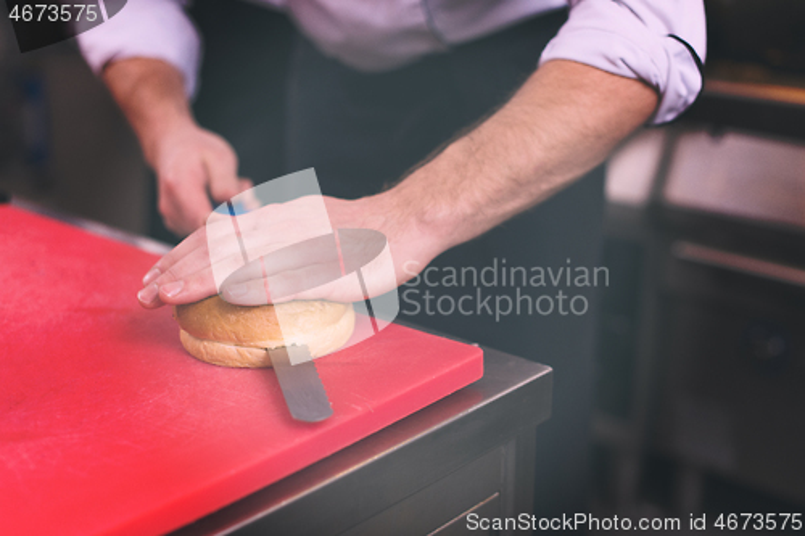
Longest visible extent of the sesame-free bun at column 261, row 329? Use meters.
0.110 meters

